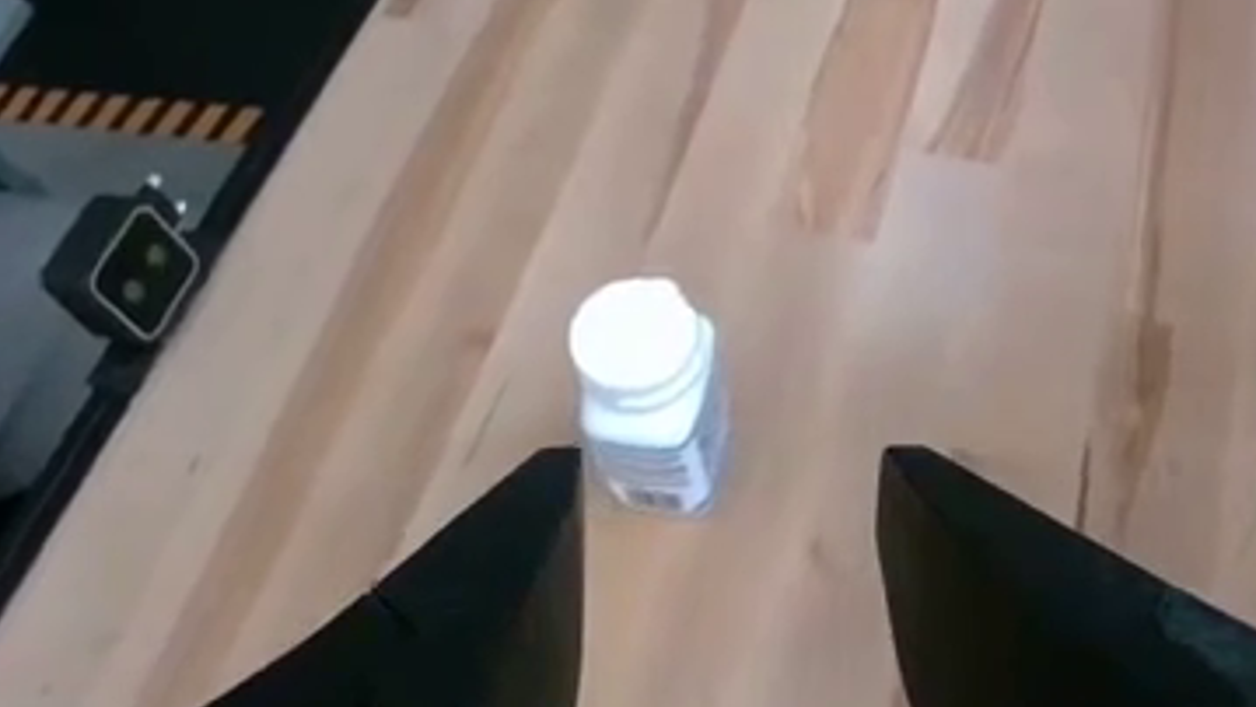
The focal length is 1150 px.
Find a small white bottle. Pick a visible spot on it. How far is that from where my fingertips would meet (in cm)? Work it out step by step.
Where the fingertips would meet: at (758, 511), depth ≈ 10.9 cm
Small white bottle: at (648, 397), depth ≈ 33.7 cm
Forward = object depth - fingertip depth = 33.7 - 10.9 = 22.8 cm
Right of the fingertips ≈ -1.0 cm
Down from the fingertips ≈ 0.5 cm
Total distance = sqrt(forward^2 + right^2 + down^2) = sqrt(22.8^2 + (-1.0)^2 + 0.5^2) = 22.8 cm
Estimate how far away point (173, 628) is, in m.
0.409
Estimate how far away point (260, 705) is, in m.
0.062
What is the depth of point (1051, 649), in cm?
7.2
